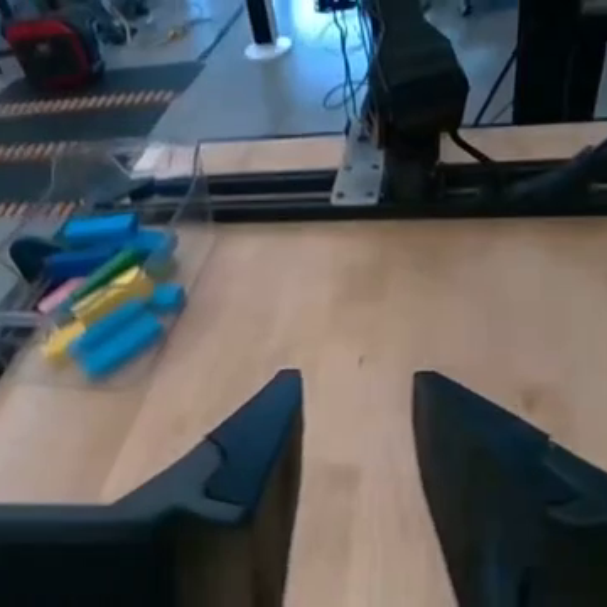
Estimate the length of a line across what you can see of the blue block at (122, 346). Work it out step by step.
Physical size: about 7.6 cm
Edges: (84, 372), (158, 322)
Apparent size = sqrt((158 - 84)^2 + (372 - 322)^2) = 89 px
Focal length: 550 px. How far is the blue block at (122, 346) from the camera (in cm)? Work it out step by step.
Depth = focal length * physical size / apparent size = 550 * 7.6 / 89 = 47.0 cm
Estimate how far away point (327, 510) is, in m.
0.361
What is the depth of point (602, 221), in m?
0.508
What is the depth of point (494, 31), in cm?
310.5
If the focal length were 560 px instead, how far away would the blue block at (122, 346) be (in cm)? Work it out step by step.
Depth = focal length * physical size / apparent size = 560 * 7.6 / 89 = 47.8 cm
